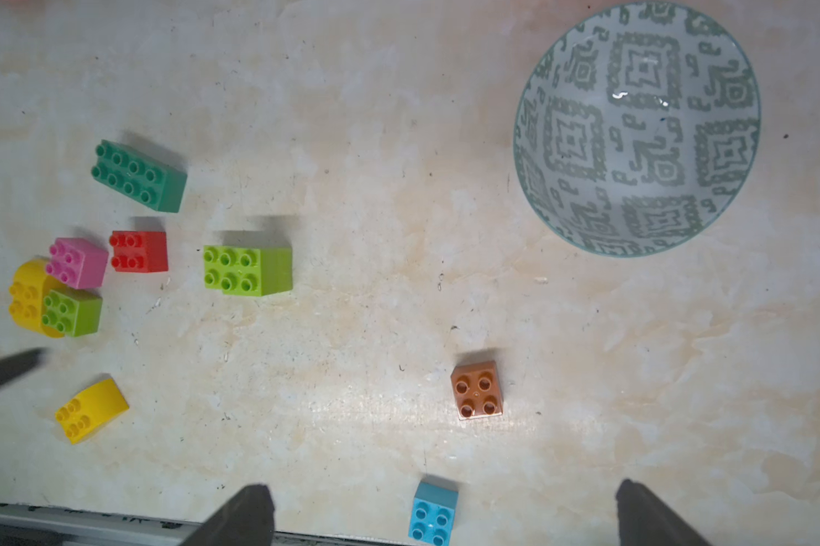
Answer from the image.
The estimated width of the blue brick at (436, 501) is 3 centimetres.
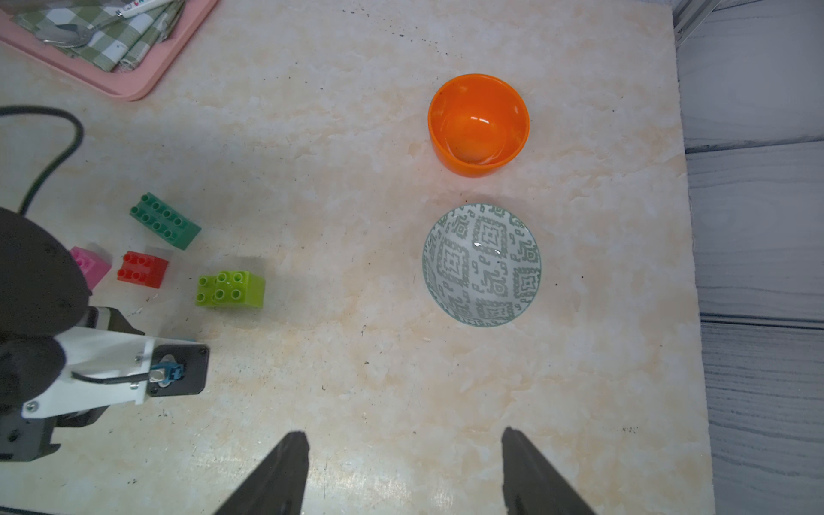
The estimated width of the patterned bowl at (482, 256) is 11 centimetres.
